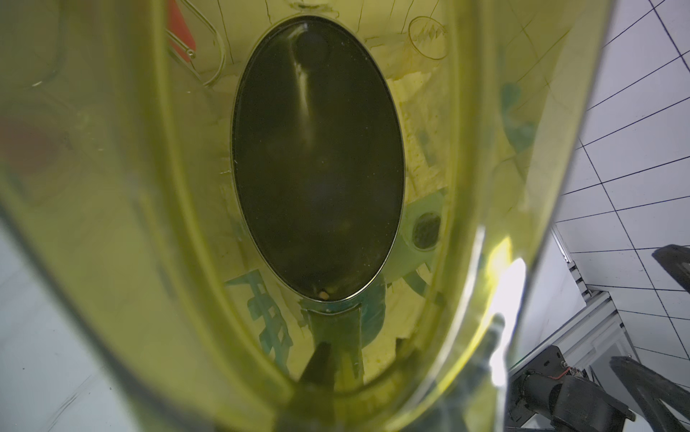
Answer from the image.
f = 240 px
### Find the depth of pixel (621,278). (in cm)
around 51.0 cm

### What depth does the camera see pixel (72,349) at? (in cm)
around 34.1 cm

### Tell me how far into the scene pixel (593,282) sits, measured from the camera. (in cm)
around 56.1 cm

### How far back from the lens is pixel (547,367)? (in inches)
around 19.1 in

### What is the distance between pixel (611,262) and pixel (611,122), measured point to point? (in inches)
around 10.8 in

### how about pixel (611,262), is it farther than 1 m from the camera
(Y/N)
N

